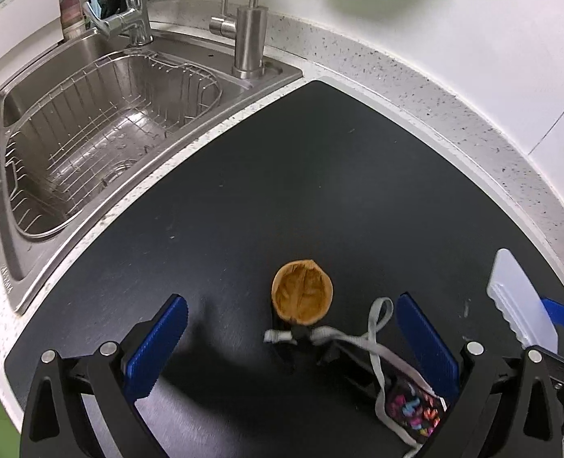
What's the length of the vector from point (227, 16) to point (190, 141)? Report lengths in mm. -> About 174 millimeters
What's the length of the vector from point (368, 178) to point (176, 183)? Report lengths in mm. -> About 155 millimeters
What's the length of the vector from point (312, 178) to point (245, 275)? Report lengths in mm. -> About 92 millimeters
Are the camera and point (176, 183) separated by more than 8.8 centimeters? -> Yes
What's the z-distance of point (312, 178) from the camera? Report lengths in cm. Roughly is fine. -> About 19 centimeters
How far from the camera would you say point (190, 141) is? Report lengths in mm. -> About 195 millimeters
